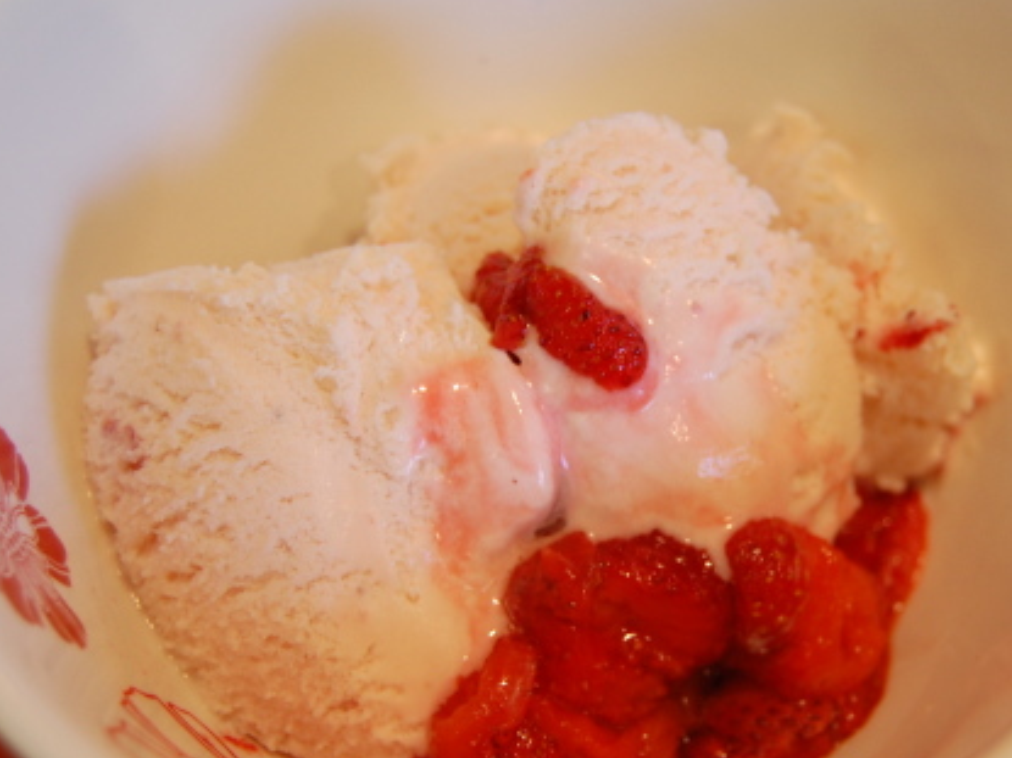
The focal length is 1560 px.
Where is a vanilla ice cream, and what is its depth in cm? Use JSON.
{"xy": [459, 447], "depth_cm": 15.0}
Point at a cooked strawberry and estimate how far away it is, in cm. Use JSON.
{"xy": [620, 620], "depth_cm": 14.8}
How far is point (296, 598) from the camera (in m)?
0.146
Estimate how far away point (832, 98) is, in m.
0.177
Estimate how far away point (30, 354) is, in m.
0.145
